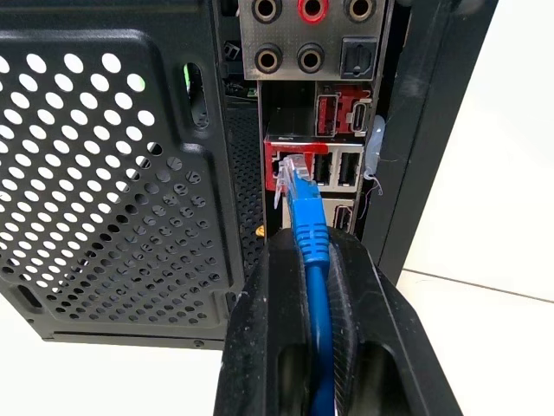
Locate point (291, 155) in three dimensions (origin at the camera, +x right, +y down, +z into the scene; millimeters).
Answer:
(7, -18, 119)

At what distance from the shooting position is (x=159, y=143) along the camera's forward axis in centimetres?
11.6

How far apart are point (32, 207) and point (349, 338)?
0.441ft

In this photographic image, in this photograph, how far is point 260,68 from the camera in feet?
0.329

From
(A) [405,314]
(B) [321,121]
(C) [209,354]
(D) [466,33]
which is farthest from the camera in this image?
(C) [209,354]

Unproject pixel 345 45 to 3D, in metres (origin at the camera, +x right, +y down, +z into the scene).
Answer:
(0.020, -0.045, 0.095)

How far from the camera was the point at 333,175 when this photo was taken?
0.407ft

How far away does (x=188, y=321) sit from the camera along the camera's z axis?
18.6 centimetres

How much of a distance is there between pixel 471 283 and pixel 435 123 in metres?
0.166

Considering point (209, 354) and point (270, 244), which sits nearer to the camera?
point (270, 244)

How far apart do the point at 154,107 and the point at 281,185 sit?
0.165 feet

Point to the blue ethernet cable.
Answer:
(310, 227)

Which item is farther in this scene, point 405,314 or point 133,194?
point 133,194

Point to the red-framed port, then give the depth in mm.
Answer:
(279, 165), 122 mm

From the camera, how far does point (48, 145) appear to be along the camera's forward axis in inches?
4.64

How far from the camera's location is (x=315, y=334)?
68 mm

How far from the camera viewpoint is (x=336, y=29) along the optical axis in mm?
95

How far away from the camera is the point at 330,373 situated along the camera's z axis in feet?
0.216

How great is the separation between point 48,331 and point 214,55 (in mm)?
184
